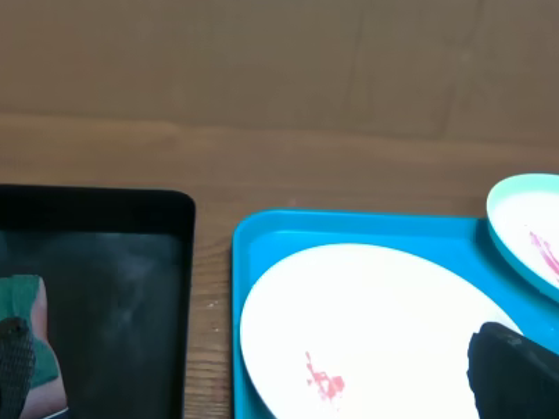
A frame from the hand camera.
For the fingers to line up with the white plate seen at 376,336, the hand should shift 8.5 cm right.
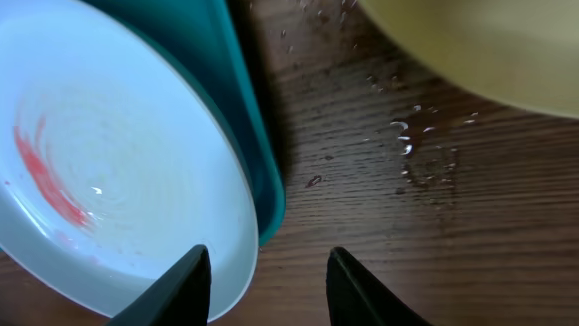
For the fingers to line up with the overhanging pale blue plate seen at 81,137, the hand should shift 9.8 cm left.
